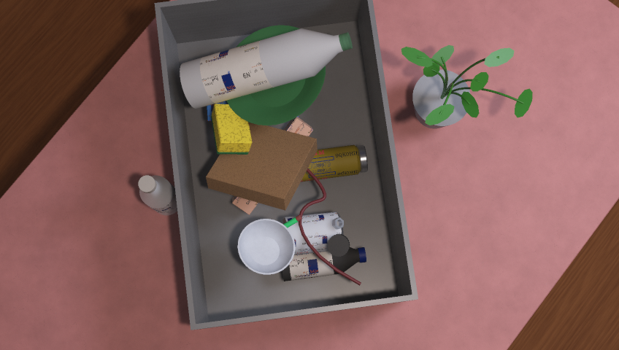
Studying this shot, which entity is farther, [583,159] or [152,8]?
[152,8]

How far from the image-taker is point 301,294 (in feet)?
5.733

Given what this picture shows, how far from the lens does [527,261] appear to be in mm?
1764

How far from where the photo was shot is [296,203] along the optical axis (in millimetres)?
1777

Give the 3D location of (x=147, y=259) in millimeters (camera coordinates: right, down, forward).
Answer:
(-326, 169, 1760)

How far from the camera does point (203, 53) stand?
182.6 centimetres

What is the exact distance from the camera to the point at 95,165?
179.0cm

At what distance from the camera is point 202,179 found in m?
1.784

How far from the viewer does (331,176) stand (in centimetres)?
174.9

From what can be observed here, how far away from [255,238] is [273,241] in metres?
0.033

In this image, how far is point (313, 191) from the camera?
1781 mm

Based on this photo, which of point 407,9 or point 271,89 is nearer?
point 271,89

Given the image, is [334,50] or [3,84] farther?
[3,84]

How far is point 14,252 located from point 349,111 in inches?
28.87

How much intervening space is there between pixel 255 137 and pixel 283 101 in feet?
0.290

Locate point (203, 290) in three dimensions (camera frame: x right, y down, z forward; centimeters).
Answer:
(-20.7, 22.6, 171.3)

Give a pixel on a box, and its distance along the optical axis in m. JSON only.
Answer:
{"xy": [265, 167], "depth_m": 1.609}

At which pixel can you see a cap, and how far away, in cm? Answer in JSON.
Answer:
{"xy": [338, 245], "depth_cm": 162.8}

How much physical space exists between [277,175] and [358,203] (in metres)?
0.248
